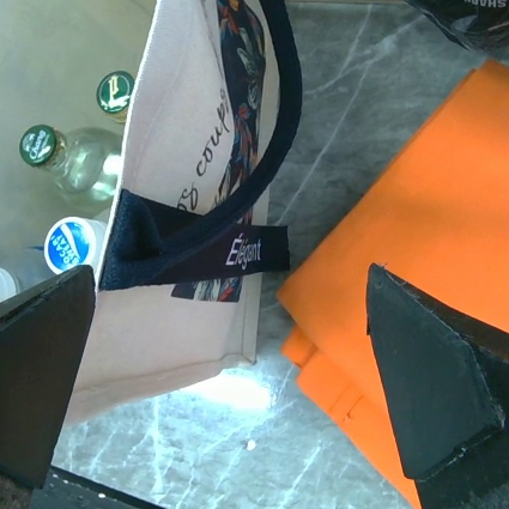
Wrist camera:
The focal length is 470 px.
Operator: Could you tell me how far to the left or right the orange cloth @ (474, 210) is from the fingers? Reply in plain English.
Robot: The left/right displacement of the orange cloth @ (474, 210) relative to the tool tip is 0.168 m right.
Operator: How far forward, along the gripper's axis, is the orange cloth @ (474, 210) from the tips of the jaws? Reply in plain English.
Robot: The gripper's remaining advance to be level with the orange cloth @ (474, 210) is 0.138 m.
